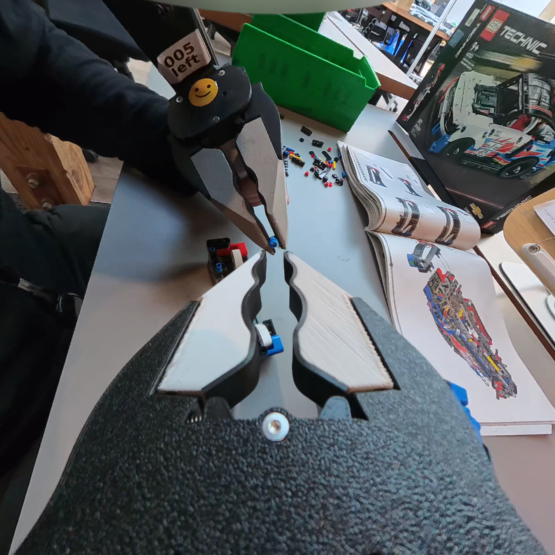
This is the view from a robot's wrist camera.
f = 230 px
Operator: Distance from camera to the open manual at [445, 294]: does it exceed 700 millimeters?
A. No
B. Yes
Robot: A
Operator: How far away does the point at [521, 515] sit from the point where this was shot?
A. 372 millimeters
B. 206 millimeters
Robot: B
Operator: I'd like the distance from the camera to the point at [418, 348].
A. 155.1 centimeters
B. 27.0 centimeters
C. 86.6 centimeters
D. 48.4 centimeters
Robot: B
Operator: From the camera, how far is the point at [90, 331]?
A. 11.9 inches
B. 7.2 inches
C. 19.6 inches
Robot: B
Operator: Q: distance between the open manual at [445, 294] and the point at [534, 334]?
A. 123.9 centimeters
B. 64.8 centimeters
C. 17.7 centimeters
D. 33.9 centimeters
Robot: C
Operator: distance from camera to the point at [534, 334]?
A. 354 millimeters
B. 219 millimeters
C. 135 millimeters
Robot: A
